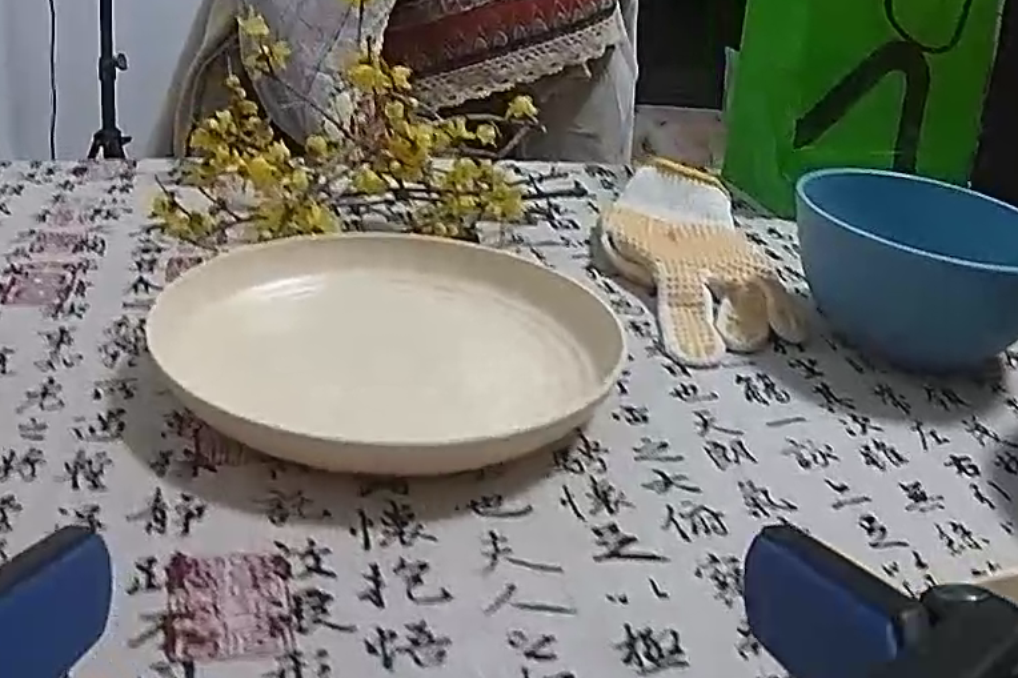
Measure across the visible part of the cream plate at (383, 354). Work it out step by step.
Actual size ≈ 19.7 cm
Edge pixels: (152, 355), (624, 355)
Apparent size = 624 − 152 = 472 px
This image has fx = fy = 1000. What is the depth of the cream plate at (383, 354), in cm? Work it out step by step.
Depth = focal length × actual size / apparent size = 1000 × 19.7 / 472 = 41.7 cm
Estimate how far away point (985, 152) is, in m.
0.680
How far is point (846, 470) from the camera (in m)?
0.382
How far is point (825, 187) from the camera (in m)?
0.527
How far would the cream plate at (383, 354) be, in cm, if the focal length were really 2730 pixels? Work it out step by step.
Depth = focal length × actual size / apparent size = 2730 × 19.7 / 472 = 113.9 cm
